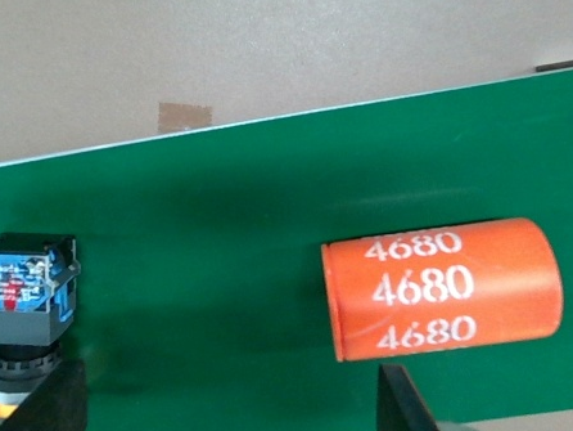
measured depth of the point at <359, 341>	183 mm
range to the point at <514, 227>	193 mm
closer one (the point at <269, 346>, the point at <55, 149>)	the point at <269, 346>
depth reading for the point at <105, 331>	219 mm
